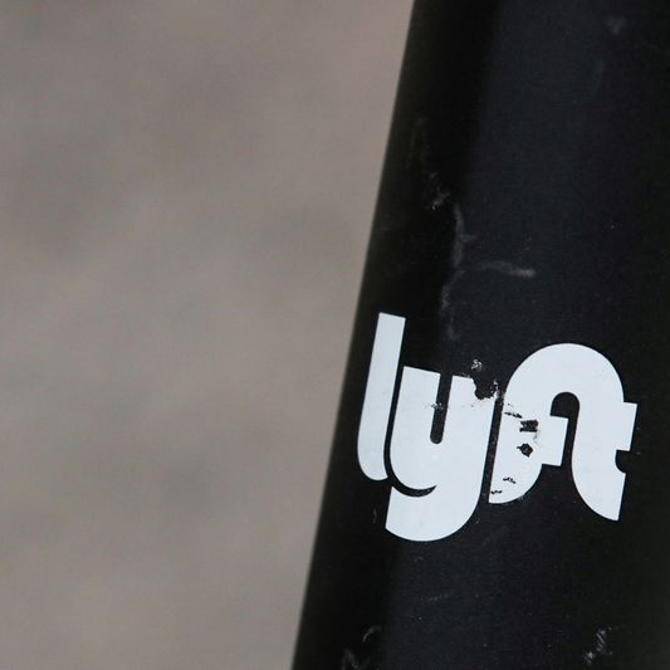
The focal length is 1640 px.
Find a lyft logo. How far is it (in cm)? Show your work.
Location: (472, 429)
Edges: (358, 444), (632, 424)
Apparent size = √((632 − 358)² + (444 − 424)²) = 275 px
Actual size ≈ 4.1 cm
Distance = focal length × actual size / apparent size = 1640 × 4.1 / 275 = 24.5 cm
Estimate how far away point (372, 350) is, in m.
0.253
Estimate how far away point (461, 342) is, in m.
0.242
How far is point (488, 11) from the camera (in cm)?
24.3
